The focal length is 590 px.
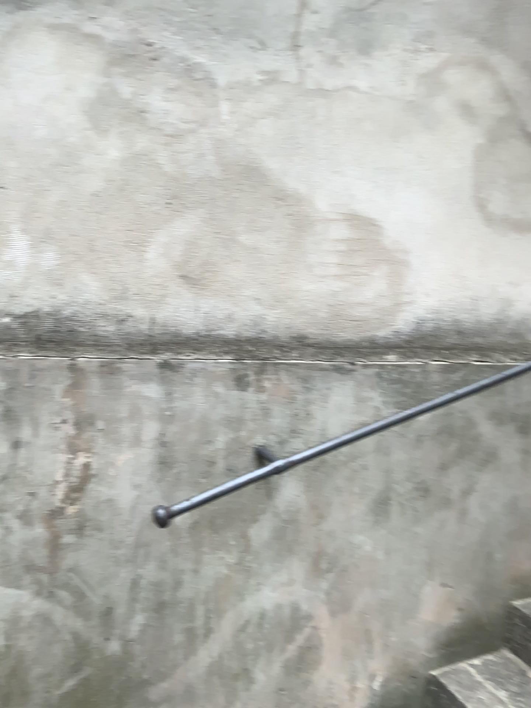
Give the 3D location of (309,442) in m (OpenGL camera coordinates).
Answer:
(0.13, -0.27, -1.66)

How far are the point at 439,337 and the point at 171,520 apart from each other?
0.97m

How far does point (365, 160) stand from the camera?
1753 millimetres

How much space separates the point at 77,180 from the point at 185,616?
116cm

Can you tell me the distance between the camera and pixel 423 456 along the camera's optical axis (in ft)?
5.88

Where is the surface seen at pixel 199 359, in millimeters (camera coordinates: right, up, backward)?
(-172, -35, -1546)

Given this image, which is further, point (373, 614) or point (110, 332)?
point (373, 614)

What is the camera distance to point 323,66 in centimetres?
169

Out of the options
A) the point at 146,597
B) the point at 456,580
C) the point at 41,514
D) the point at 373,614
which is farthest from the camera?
the point at 456,580

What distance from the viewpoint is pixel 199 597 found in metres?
1.56

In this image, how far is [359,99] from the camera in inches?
68.4

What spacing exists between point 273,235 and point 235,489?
0.71 m

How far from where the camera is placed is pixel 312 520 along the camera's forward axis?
66.0 inches

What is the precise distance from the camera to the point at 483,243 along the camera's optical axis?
1920 millimetres

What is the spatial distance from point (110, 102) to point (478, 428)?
1.43 meters

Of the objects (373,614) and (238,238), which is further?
(373,614)

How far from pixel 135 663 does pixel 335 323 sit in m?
1.05

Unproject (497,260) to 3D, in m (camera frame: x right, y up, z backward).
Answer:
(0.77, 0.28, -1.94)

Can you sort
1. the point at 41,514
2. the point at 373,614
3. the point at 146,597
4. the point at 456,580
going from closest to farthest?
the point at 41,514, the point at 146,597, the point at 373,614, the point at 456,580

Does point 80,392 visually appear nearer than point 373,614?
Yes

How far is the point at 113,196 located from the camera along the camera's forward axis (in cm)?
149

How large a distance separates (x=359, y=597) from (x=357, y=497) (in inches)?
11.8

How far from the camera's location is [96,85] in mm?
1463
